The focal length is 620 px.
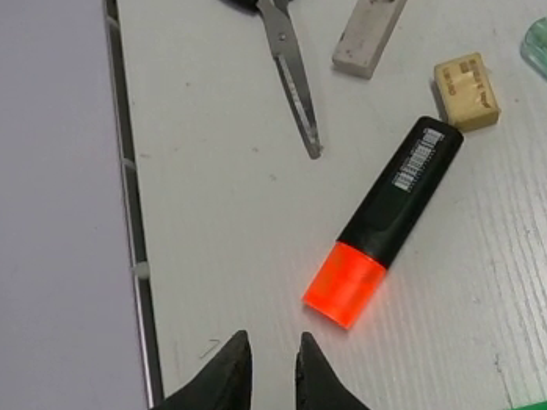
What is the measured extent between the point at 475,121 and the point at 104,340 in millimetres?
211

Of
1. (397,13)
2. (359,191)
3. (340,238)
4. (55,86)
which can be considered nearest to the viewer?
(340,238)

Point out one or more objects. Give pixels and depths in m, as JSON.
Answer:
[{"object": "orange highlighter", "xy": [384, 219], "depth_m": 0.276}]

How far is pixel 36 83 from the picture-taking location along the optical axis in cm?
38.5

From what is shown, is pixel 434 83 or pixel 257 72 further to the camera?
pixel 257 72

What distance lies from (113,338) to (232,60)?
0.534 feet

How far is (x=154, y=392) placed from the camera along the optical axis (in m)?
0.294

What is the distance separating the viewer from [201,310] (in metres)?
0.303

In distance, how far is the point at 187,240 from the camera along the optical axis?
31.8 centimetres

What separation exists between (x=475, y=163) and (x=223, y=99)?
138mm

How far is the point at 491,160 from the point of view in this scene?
0.285m

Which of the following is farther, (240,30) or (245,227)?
(240,30)

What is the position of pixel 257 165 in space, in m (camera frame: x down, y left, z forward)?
(-0.020, 0.008, 0.321)

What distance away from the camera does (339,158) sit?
30.9 cm

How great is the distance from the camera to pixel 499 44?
0.998ft

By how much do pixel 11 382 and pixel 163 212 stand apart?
0.121 metres

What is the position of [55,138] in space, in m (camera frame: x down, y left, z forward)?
(-0.038, 0.125, 0.365)

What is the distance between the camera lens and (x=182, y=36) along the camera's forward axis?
364mm
